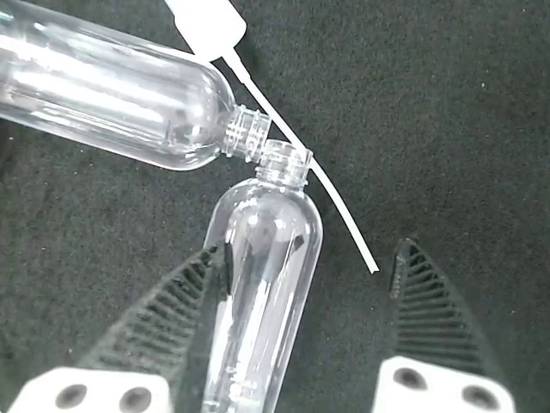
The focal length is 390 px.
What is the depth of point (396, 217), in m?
0.17
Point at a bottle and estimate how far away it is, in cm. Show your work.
Location: (84, 82)
Edges: (107, 150), (142, 40)
Apparent span = √((142 - 107)² + (150 - 40)²) = 115 px
Actual span ≈ 4.2 cm
Distance = focal length × actual span / apparent span = 390 × 4.2 / 115 = 14.2 cm
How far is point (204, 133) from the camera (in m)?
0.14
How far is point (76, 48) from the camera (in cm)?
13.2
